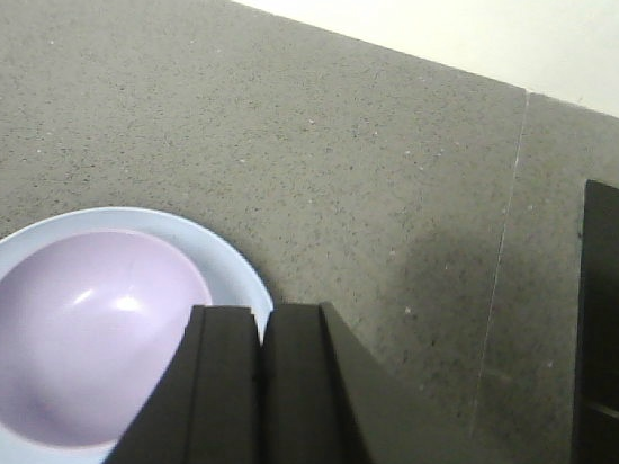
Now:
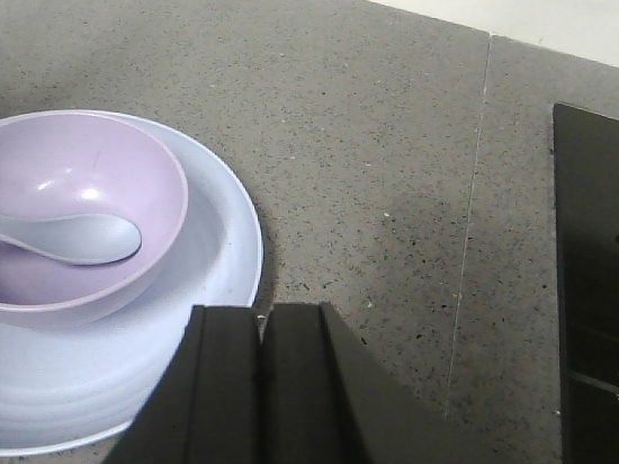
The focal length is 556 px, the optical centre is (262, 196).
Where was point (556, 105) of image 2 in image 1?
[589, 181]
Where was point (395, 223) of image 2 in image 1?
[416, 322]
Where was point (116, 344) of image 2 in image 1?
hidden
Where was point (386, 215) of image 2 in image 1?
[407, 313]
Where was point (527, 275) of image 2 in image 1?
[544, 383]
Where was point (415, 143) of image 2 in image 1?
[441, 227]
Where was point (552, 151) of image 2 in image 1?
[581, 236]
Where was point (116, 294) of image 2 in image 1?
hidden
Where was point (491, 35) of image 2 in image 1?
[528, 93]
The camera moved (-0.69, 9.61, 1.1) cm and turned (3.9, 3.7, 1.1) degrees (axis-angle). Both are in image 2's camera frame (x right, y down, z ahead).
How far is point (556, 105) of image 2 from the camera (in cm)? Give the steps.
Same point in image 1: (589, 181)
Lens distortion: small
Without the rotation = (589, 181) rotated by (-3.9, -3.7, -1.1) degrees = (542, 213)
Disparity in y = 213 - 105 = 108 px
Pixels from centre = 213 - 196 = 17 px
Depth = (focal length * move down - pixels from centre * move ahead) / disparity = (556 * 9.61 - 17 * 1.1) / 108 = (5343.16 - 18.7) / 108 = 5324.46 / 108 = 49.3 cm
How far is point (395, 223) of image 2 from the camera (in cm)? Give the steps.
Same point in image 1: (416, 322)
Lens distortion: small
Without the rotation = (416, 322) rotated by (-3.9, -3.7, -1.1) degrees = (383, 357)
Disparity in y = 357 - 223 = 134 px
Pixels from centre = 357 - 196 = 161 px
Depth = (focal length * move down - pixels from centre * move ahead) / disparity = (556 * 9.61 - 161 * 1.1) / 134 = (5343.16 - 177.1) / 134 = 5166.06 / 134 = 38.6 cm
